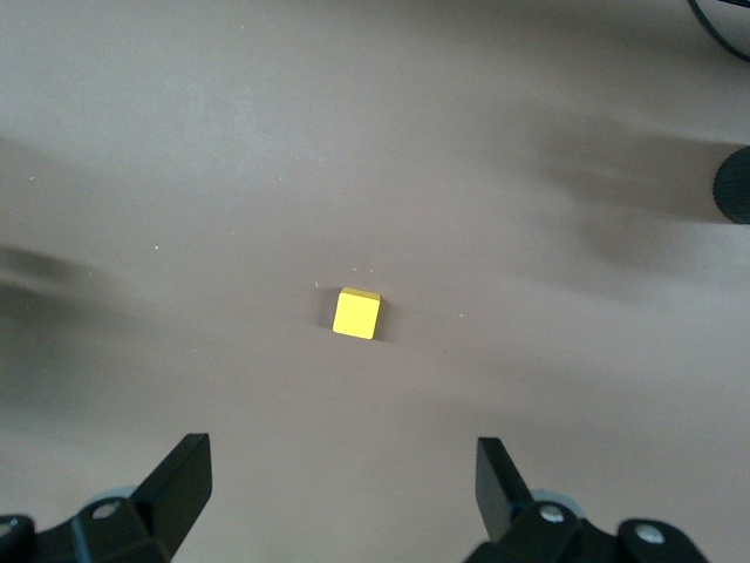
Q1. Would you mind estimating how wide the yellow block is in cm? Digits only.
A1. 5.0

